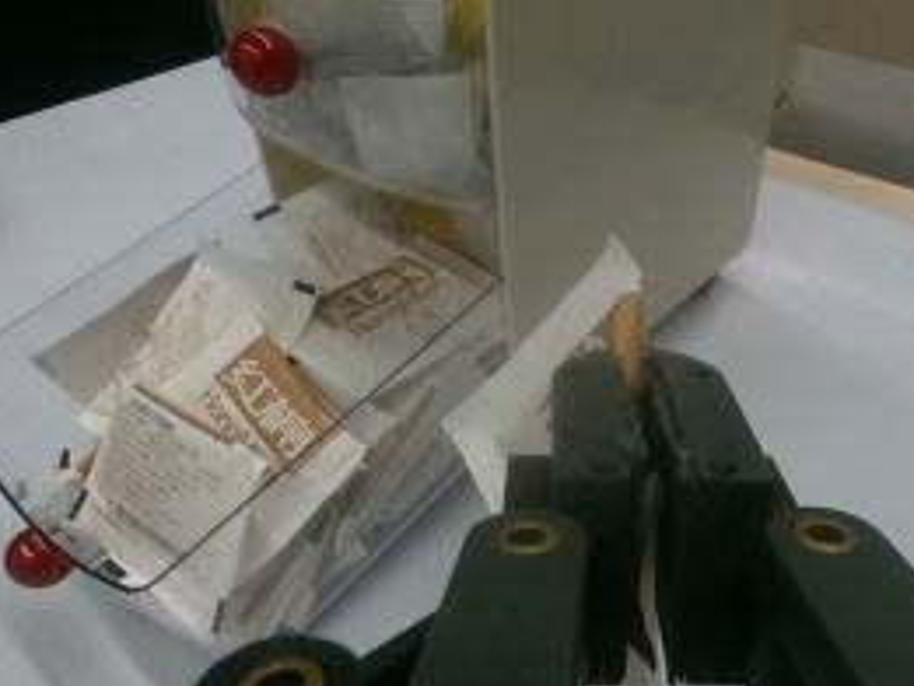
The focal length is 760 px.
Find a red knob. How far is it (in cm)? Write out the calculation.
Location: (264, 57)
Edges: (242, 84), (287, 40)
Size in the image = sqrt((287 - 242)**2 + (84 - 40)**2) = 63 px
True size ~ 1.6 cm
Distance from the camera = focal length * true size / size in the image = 760 * 1.6 / 63 = 19.3 cm
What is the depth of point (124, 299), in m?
0.247
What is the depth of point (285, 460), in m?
0.206
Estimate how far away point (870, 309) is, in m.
0.337
